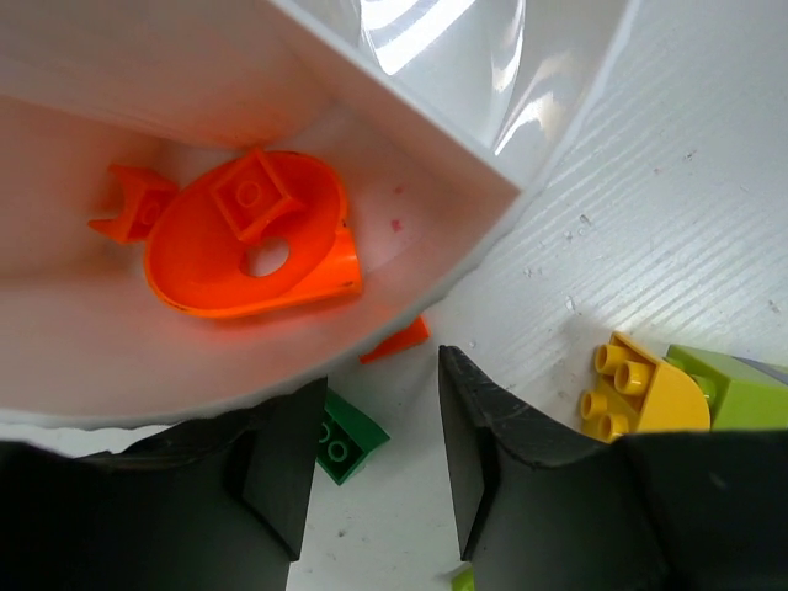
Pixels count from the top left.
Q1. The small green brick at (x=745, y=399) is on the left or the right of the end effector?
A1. right

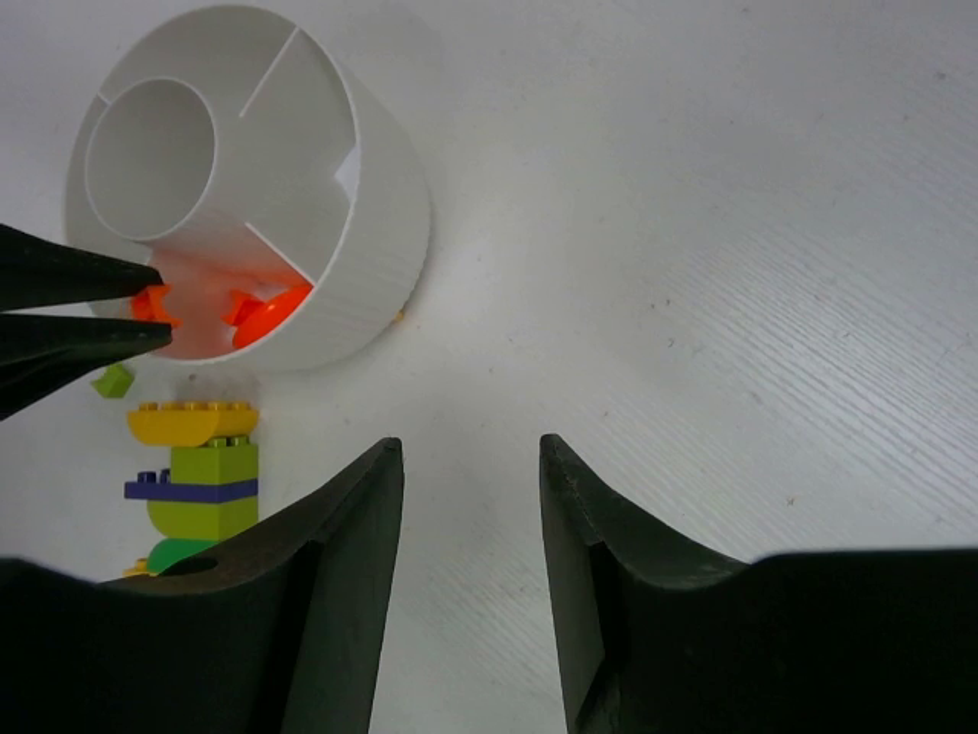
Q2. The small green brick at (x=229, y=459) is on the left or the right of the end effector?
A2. left

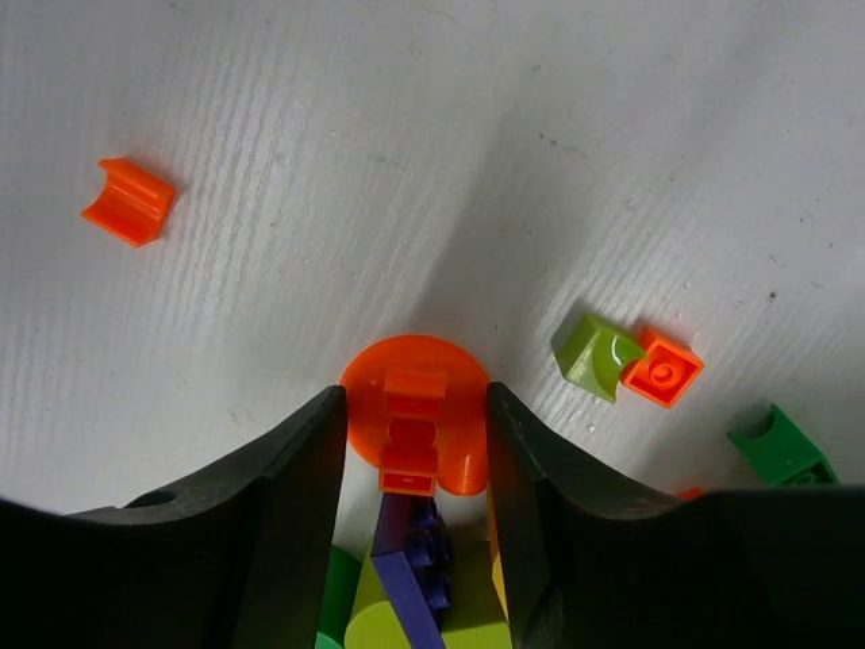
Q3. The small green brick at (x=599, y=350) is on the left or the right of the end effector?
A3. right

